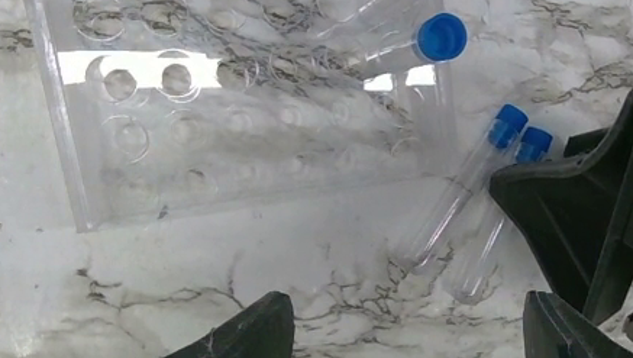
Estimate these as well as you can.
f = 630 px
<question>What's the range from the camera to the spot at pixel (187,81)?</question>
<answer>25.1 centimeters.</answer>
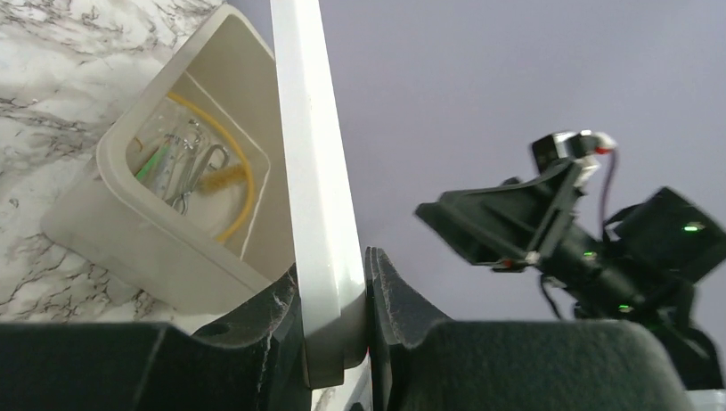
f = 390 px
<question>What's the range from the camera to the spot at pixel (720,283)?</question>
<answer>58.5 centimeters.</answer>
